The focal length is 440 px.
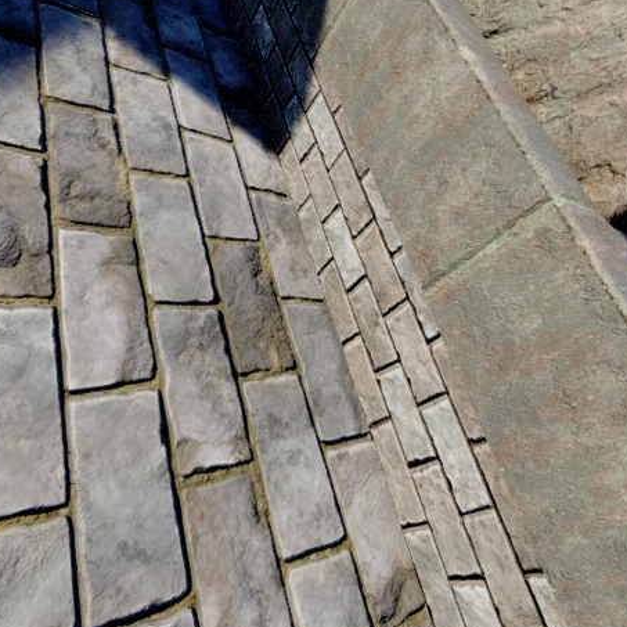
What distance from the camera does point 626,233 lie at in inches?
57.4

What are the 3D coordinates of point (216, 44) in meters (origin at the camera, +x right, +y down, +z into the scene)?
(-0.58, -1.60, 2.65)

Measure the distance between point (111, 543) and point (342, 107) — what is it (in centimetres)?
186

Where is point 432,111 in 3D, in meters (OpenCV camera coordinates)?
(0.43, -0.72, 1.58)

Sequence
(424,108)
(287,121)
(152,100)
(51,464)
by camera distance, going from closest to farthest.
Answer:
(51,464)
(424,108)
(152,100)
(287,121)

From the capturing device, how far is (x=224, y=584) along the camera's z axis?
50.9 inches

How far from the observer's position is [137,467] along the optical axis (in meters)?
1.30

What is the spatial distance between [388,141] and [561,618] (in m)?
1.67

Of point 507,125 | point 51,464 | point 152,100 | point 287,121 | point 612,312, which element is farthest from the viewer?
point 287,121

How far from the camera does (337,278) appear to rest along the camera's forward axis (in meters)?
2.02

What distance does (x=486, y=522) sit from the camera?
1.42 meters

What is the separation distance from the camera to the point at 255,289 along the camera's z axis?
191 cm

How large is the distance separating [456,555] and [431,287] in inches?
36.5

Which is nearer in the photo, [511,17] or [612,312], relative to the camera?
[612,312]

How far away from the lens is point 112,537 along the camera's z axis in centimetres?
119

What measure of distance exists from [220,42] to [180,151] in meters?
1.11

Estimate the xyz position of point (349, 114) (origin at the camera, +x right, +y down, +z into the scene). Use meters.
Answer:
(0.16, -0.87, 1.95)

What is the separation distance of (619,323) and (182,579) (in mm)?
1350

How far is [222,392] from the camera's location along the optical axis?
1577 mm

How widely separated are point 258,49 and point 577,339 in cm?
240

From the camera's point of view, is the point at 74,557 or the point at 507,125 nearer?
the point at 74,557

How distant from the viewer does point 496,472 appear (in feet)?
4.56

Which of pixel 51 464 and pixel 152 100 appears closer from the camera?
pixel 51 464
